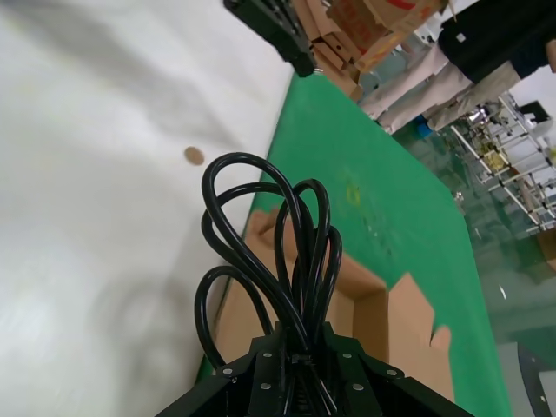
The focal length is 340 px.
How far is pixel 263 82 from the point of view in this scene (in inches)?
23.17

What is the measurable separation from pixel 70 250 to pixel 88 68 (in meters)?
0.215

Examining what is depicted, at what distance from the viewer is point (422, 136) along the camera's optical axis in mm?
3658

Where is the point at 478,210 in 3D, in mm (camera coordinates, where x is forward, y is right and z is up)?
(3665, 2152, -1)

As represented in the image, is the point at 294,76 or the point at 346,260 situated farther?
the point at 294,76

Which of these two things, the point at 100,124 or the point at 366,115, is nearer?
the point at 100,124

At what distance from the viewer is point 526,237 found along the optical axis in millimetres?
4360

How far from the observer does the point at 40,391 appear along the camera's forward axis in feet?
0.755

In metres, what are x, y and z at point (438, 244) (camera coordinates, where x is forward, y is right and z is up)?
(0.722, 0.338, -0.072)

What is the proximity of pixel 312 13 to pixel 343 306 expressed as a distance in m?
1.423

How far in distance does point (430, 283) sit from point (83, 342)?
566 millimetres

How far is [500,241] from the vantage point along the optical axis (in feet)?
12.030

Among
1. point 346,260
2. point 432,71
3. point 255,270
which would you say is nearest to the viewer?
point 255,270

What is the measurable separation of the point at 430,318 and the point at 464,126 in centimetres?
456.3

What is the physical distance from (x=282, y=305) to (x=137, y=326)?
19.8cm

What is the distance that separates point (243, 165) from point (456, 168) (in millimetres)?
4011

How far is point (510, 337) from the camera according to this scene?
2732 millimetres

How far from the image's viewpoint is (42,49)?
34.6cm

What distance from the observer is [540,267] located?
13.642 ft

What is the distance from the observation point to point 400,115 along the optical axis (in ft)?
8.258

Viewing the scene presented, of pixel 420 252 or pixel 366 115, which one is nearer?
pixel 420 252

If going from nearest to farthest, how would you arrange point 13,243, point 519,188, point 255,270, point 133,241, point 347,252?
point 255,270 < point 13,243 < point 133,241 < point 347,252 < point 519,188

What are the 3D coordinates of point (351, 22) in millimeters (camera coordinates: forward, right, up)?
(1647, 349, 919)
